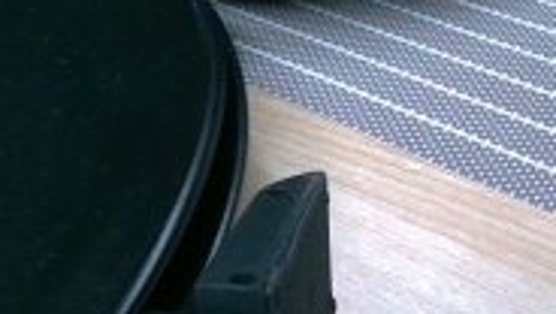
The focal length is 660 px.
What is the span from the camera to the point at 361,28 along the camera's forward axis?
203 millimetres

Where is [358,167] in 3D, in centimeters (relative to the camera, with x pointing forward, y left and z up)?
(16.7, -2.1, -0.3)

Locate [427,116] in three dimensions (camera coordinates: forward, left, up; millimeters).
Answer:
(174, -40, 11)

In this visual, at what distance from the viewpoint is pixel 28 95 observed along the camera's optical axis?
18.0 cm

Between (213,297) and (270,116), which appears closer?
(213,297)

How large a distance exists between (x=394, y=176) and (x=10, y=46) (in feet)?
0.35

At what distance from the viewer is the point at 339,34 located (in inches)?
8.00

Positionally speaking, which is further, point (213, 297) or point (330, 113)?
point (330, 113)

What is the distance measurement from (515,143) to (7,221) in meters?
0.12

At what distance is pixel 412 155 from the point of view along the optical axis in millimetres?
166

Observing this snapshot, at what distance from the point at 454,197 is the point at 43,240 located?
9.0 centimetres

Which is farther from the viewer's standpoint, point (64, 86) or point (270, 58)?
point (270, 58)

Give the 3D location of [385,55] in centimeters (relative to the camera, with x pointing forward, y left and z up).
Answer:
(19.3, -3.2, 3.0)

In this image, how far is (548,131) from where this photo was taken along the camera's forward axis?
0.16 metres

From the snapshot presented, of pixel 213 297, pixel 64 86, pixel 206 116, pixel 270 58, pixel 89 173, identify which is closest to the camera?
pixel 213 297

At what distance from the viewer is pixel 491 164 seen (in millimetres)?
159

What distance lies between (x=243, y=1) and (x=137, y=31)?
2.20 inches

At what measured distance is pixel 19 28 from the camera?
0.20 meters

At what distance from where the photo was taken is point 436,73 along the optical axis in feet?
0.60

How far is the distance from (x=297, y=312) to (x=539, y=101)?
0.12 m

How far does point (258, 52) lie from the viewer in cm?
20.4

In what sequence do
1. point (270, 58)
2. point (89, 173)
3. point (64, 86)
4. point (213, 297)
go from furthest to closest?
1. point (270, 58)
2. point (64, 86)
3. point (89, 173)
4. point (213, 297)

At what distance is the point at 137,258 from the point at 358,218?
6.1 centimetres
